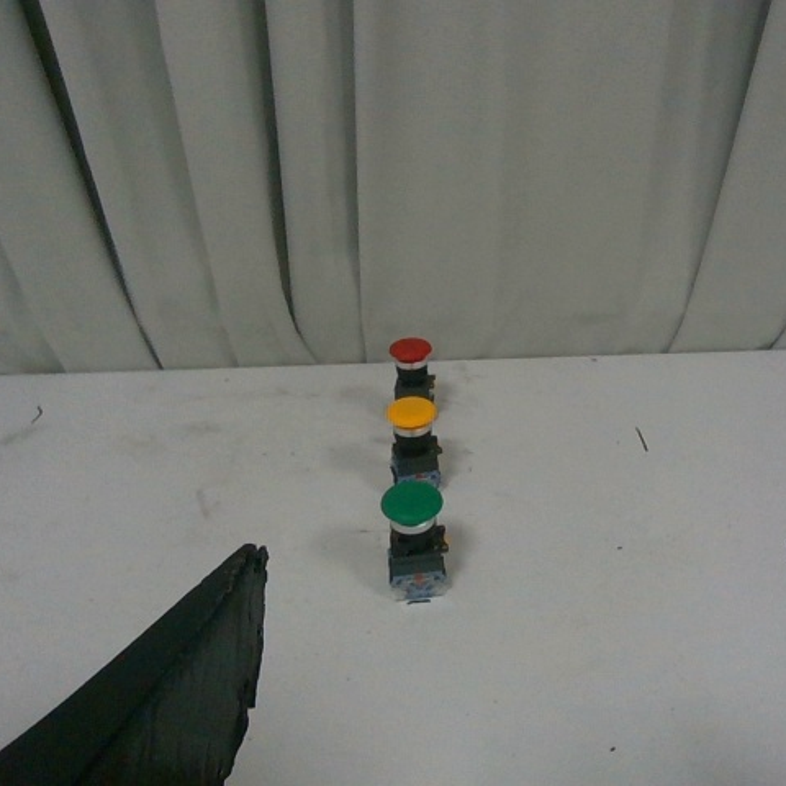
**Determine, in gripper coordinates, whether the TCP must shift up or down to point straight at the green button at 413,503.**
down

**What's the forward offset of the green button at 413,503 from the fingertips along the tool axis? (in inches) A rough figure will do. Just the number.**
9

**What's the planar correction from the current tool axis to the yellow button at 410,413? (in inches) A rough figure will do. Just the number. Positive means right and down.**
(-2, 7)

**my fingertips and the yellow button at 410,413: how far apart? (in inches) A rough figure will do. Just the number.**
15

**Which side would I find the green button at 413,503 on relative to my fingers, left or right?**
left

